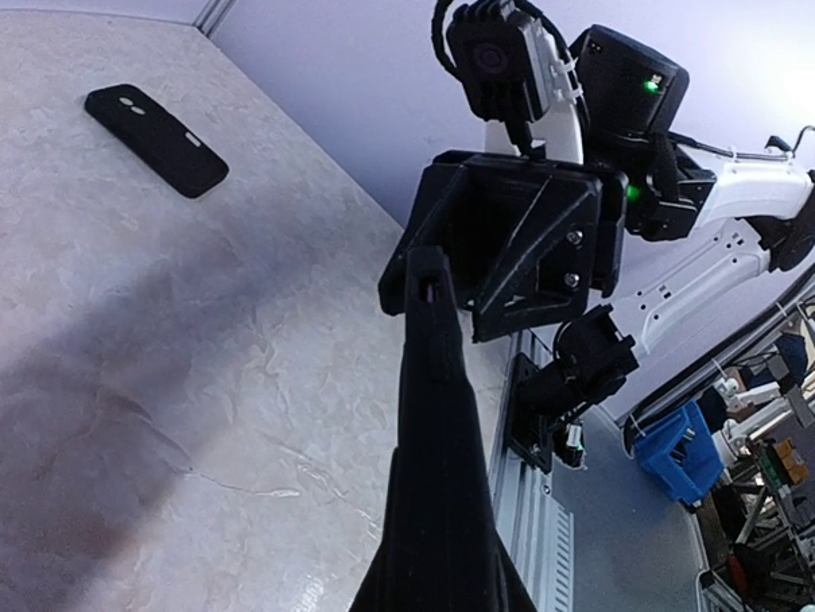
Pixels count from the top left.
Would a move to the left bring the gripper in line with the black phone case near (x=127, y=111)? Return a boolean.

true

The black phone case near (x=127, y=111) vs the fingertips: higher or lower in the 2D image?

higher

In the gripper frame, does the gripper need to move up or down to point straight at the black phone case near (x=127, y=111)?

up

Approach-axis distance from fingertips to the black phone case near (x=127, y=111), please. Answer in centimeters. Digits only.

32.9

